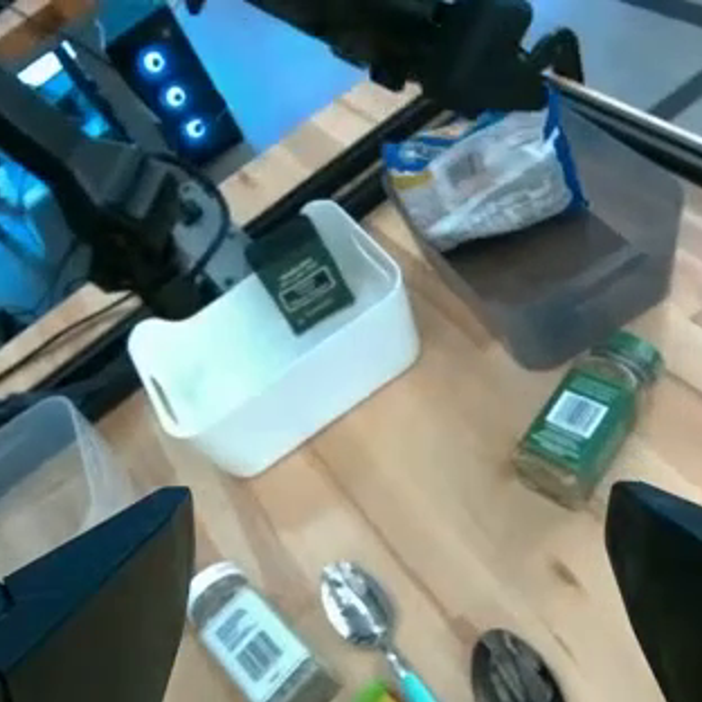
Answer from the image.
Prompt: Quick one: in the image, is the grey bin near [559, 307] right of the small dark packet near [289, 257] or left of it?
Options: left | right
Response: right

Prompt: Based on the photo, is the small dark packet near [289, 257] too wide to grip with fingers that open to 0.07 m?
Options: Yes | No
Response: No

